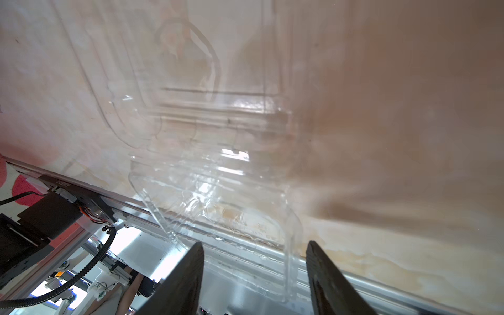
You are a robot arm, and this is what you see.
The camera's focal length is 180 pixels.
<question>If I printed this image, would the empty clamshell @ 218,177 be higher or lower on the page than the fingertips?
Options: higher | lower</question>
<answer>higher</answer>
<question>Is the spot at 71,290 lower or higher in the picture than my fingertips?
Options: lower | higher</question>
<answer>lower</answer>
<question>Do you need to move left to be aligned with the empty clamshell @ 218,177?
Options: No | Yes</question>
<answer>Yes</answer>
